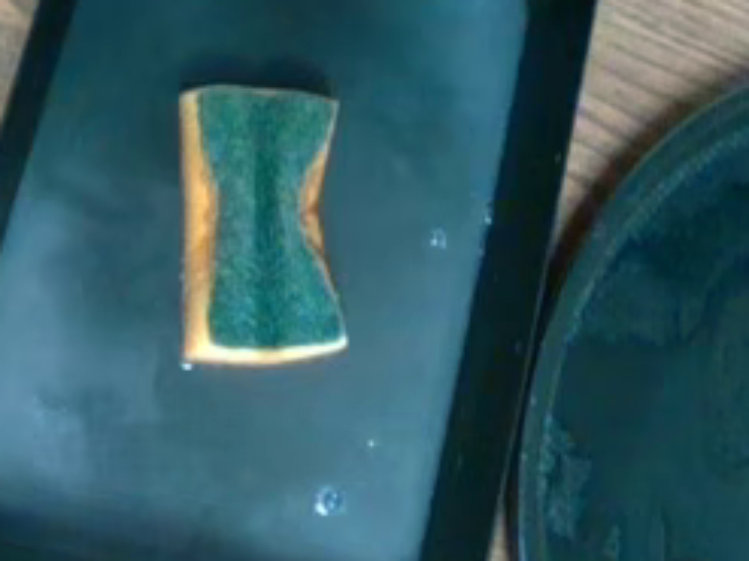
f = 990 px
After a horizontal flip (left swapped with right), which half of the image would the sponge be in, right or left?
right
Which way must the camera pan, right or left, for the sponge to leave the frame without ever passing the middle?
right
